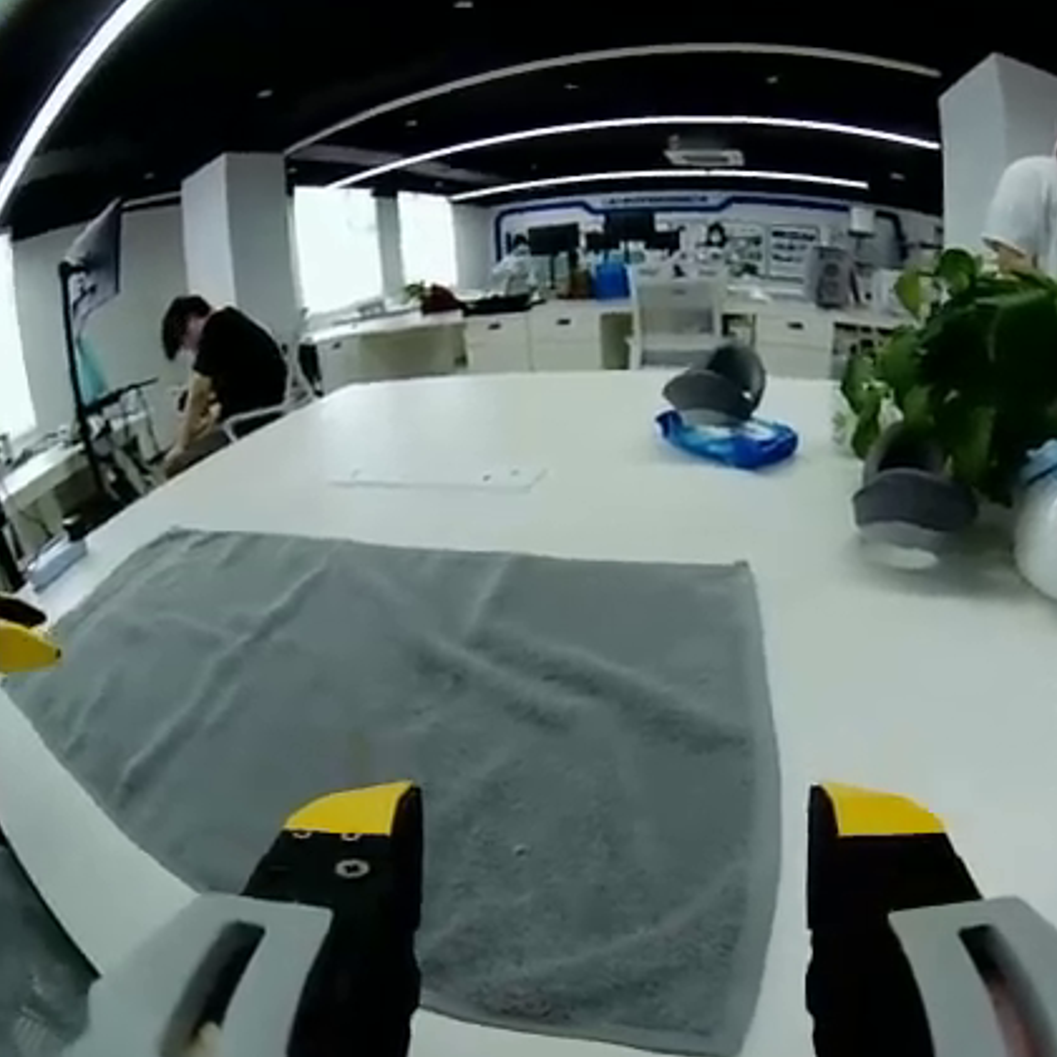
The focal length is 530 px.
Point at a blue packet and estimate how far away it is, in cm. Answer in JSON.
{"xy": [753, 444], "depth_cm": 57.4}
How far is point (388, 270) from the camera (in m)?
5.482
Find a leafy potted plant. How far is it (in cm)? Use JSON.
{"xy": [1010, 363], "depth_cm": 30.4}
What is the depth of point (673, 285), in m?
2.520
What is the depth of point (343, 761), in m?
0.254
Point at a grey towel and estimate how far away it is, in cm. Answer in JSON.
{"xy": [575, 710], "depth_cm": 28.7}
